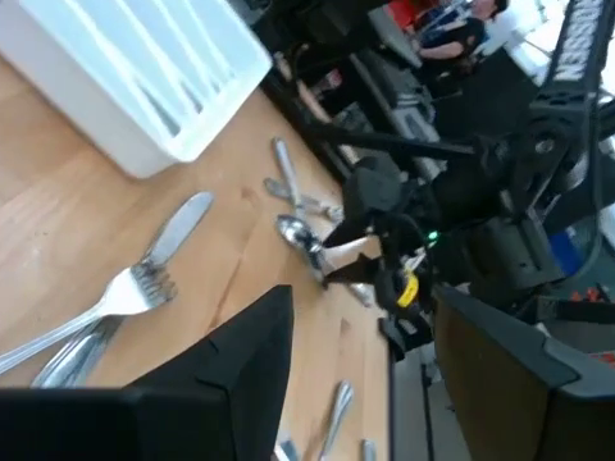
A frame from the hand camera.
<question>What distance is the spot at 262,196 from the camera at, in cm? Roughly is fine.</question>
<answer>About 44 centimetres.</answer>
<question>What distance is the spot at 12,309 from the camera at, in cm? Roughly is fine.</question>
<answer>About 20 centimetres.</answer>
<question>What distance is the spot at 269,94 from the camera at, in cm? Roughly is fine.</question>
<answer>About 58 centimetres.</answer>
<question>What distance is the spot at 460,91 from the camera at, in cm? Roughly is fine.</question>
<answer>About 341 centimetres.</answer>
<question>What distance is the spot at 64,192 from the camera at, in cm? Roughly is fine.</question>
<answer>About 26 centimetres.</answer>
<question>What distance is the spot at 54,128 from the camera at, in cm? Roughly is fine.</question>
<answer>About 27 centimetres.</answer>
